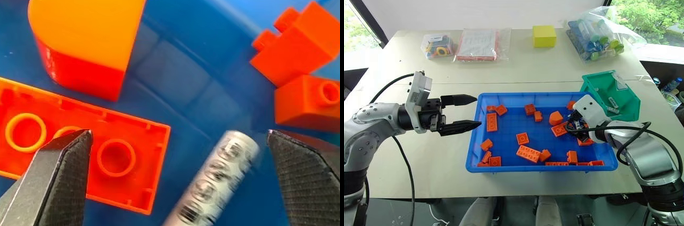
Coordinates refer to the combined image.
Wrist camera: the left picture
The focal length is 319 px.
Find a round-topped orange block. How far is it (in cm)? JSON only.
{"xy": [88, 31], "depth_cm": 10.9}
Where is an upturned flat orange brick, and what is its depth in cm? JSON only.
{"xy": [57, 113], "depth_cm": 11.8}
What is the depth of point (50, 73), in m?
0.13
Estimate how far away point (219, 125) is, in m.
0.15
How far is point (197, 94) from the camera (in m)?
0.15
